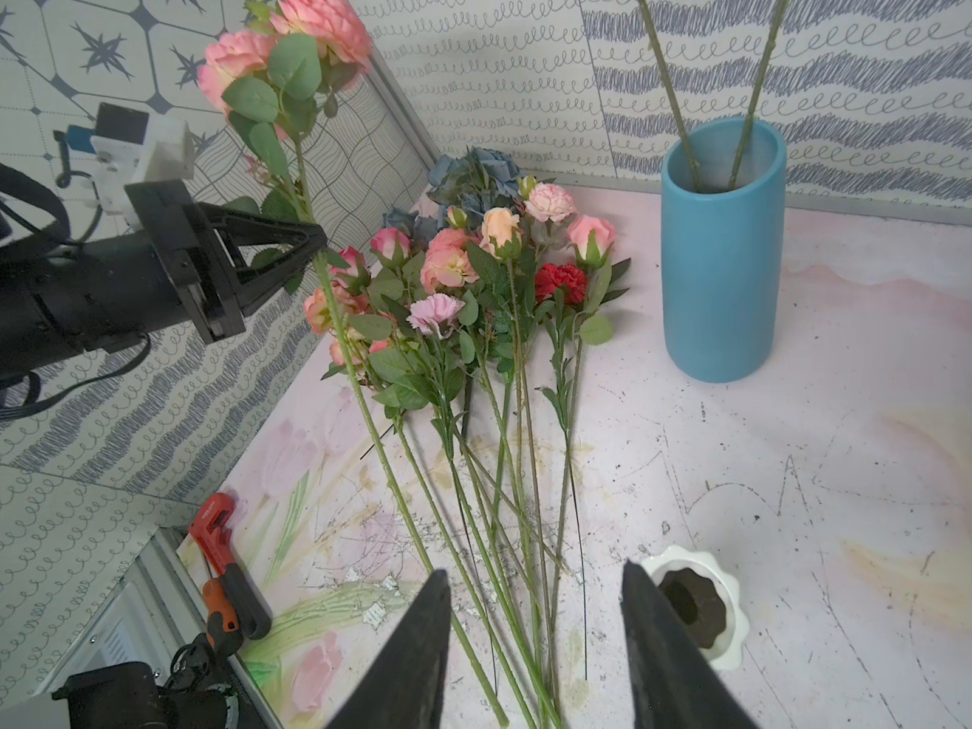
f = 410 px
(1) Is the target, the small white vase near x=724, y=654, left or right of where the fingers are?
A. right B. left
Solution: A
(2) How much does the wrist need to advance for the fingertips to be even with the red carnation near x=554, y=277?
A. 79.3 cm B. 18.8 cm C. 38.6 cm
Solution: C
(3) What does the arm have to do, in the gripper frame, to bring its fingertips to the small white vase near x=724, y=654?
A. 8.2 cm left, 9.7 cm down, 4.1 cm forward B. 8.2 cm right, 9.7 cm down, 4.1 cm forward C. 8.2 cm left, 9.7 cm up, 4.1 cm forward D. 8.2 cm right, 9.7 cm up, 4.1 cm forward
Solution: B
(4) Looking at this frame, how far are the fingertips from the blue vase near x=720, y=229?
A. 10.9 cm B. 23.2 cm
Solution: B
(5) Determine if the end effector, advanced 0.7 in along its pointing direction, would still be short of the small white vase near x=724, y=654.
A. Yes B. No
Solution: A
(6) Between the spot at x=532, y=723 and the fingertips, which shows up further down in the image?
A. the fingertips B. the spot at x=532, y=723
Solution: B
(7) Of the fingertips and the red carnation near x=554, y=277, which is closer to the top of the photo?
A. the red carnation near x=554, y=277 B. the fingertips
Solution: A
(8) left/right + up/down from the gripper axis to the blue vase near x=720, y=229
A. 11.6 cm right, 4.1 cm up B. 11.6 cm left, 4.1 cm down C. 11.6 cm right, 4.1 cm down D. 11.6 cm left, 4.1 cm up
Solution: A
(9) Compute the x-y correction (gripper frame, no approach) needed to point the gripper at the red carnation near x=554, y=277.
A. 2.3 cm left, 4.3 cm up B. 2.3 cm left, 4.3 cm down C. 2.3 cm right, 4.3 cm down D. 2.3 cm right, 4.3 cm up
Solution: C
